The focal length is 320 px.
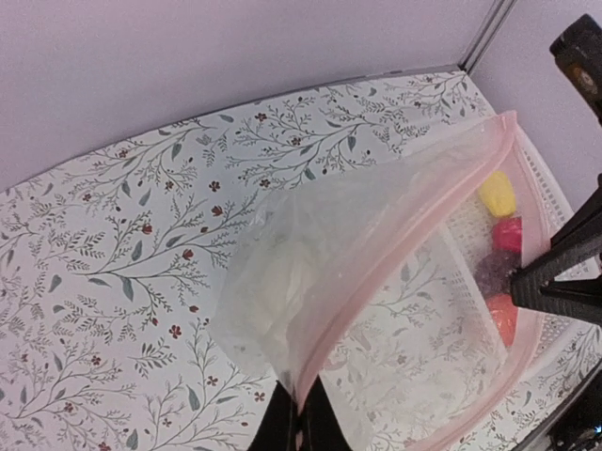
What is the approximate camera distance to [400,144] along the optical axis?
517 mm

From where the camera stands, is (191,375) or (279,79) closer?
(191,375)

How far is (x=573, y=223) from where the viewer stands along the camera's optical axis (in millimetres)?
118

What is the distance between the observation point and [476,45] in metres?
0.590

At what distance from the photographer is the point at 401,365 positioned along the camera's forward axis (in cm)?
37.8

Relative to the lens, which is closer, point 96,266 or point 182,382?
point 182,382

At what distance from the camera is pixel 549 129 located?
1.670 ft

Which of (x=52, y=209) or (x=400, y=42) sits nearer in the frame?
(x=52, y=209)

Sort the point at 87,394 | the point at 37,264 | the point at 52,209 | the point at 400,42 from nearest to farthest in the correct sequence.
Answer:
the point at 87,394, the point at 37,264, the point at 52,209, the point at 400,42

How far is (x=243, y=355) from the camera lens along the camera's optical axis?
0.376 meters

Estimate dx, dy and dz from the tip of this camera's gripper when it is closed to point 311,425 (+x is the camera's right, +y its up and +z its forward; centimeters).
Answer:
(0.3, 0.5, -3.0)

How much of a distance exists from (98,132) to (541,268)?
57.2 cm

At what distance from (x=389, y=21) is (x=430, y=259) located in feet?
1.338

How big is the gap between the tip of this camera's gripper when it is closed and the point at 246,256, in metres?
0.332

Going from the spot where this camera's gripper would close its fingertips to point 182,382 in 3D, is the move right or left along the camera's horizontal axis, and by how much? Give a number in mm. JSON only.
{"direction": "left", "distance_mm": 146}

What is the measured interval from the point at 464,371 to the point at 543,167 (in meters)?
0.341

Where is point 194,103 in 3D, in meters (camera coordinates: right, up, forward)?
(-0.172, 0.195, 0.490)

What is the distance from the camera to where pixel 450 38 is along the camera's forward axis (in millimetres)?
555

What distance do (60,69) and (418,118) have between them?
58.4 centimetres

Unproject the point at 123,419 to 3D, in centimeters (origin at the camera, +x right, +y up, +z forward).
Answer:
(-23.0, -26.1, 32.4)

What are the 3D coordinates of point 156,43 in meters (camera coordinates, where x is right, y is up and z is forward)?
(-0.189, 0.238, 0.356)

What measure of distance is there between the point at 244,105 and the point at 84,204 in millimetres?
311

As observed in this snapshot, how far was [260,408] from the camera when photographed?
35.3 cm

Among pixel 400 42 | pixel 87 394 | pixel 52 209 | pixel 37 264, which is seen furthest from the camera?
pixel 400 42

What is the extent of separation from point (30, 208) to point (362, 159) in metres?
0.568

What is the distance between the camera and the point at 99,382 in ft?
1.108

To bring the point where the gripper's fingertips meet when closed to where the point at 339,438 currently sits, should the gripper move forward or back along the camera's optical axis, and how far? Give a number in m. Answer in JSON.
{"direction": "back", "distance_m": 0.035}
